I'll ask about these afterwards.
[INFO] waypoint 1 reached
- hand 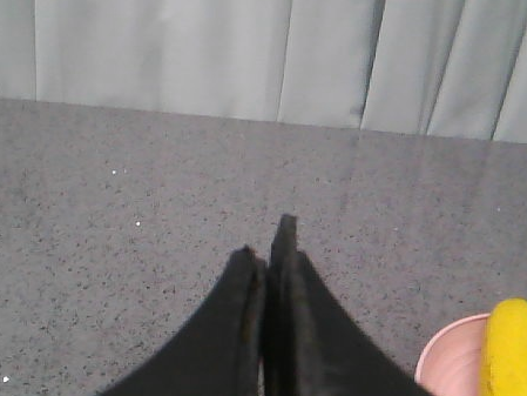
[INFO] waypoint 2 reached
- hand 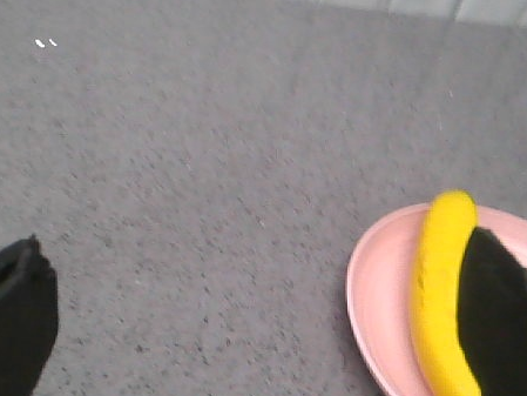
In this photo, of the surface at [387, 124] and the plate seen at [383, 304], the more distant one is the surface at [387, 124].
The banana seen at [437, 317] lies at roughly 328 mm from the camera.
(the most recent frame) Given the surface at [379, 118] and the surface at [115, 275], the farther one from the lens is the surface at [379, 118].
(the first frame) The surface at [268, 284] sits 114 mm from the camera.
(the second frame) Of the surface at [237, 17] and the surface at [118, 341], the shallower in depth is the surface at [118, 341].
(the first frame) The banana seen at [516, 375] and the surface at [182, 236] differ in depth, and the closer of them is the banana seen at [516, 375].
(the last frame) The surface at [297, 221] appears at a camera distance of 423 mm.
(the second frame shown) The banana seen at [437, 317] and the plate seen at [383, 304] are 47 mm apart.
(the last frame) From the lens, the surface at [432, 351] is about 318 mm away.
